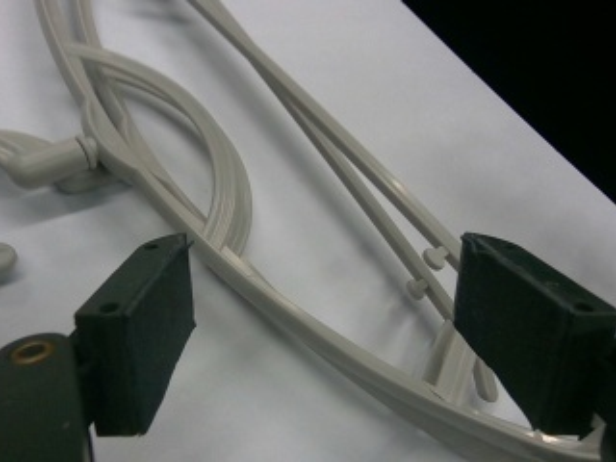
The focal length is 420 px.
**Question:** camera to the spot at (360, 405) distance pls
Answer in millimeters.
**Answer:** Somewhere near 182mm.

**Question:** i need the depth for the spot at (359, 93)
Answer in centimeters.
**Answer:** It's roughly 34.4cm from the lens.

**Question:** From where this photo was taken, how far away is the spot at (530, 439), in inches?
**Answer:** Somewhere near 6.6in.

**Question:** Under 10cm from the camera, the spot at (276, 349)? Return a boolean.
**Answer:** false

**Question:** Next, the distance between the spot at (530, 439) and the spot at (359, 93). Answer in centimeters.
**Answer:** About 26.8cm apart.

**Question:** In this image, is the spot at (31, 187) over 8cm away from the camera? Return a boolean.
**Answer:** true

